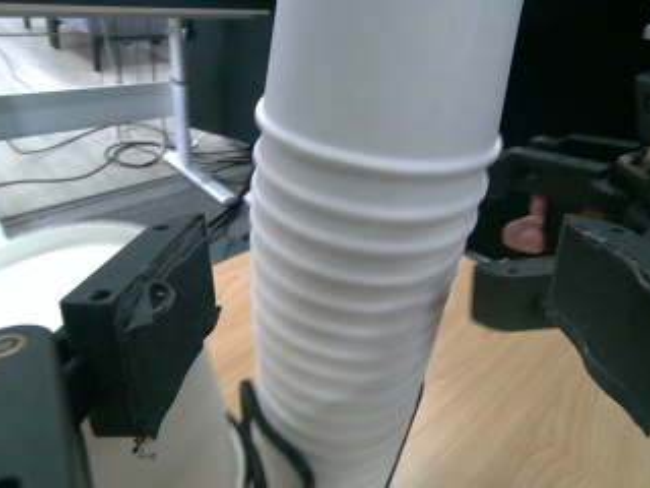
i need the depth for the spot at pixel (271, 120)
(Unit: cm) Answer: 13.9cm.
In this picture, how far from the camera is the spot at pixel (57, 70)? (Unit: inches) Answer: 110.7in.
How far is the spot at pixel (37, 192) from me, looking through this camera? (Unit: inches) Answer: 68.7in.
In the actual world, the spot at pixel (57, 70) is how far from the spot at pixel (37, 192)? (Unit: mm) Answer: 1483mm.
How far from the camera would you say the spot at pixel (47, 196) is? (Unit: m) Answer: 1.737m.
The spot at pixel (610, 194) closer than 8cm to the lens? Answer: No.
